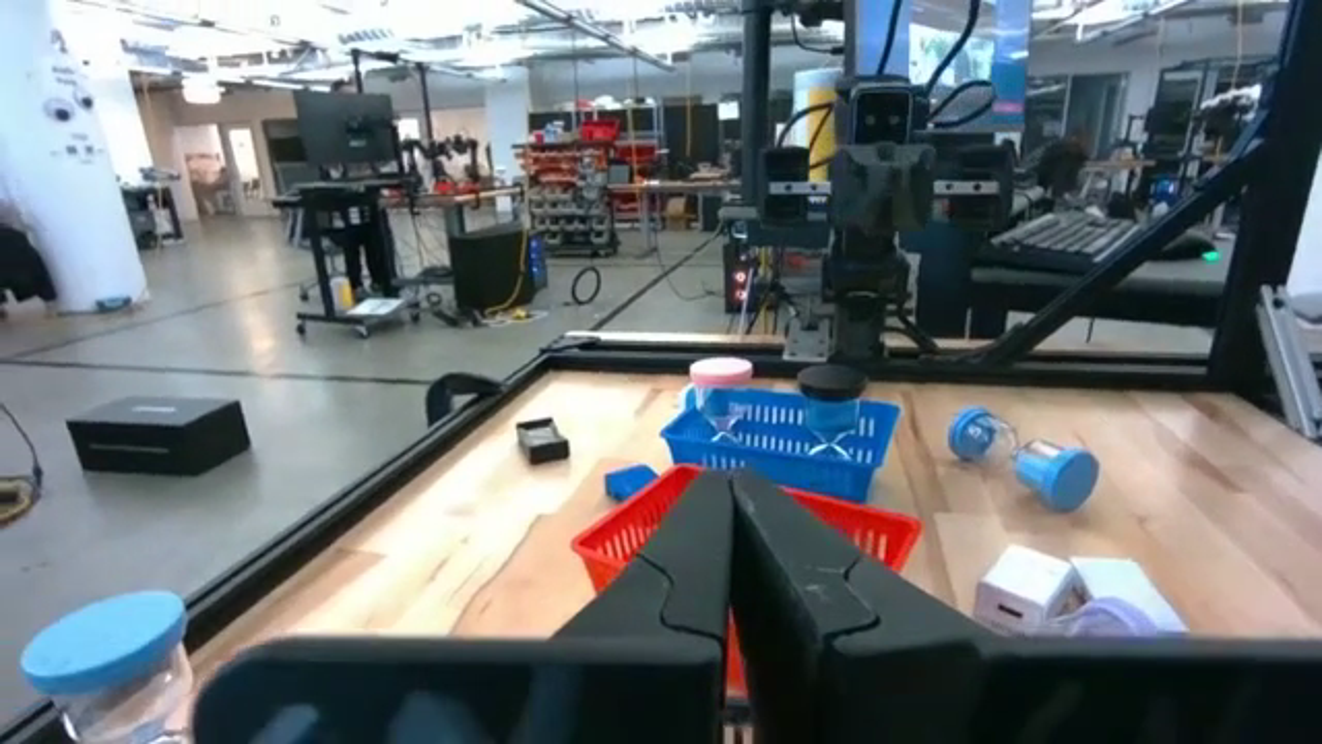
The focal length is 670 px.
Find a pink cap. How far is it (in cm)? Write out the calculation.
Position in the image: (724, 370)
Opposite edges: (690, 372), (752, 372)
Size in pixels = 752 - 690 = 62 px
Real size ≈ 4.3 cm
Distance = focal length · real size / size in pixels = 670 · 4.3 / 62 = 46.5 cm
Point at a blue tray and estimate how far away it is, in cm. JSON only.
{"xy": [847, 476], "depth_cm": 43.0}
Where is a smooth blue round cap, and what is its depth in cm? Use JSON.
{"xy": [112, 639], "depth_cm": 22.2}
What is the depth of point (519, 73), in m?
5.04
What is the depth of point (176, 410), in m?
2.57
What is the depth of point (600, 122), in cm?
499.6
